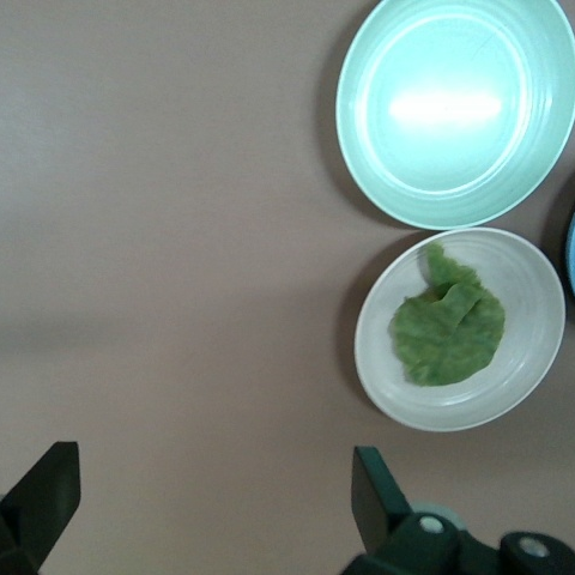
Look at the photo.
How far ahead of the fingertips is the beige plate at (536, 359), measured along the gripper's pointing direction? Tell me briefly.
Something like 28.1 cm.

Find the lettuce and give the pixel.
(445, 334)

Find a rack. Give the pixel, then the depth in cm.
I can't see the rack here.

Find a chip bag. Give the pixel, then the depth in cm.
I can't answer that: there isn't a chip bag in the photo.

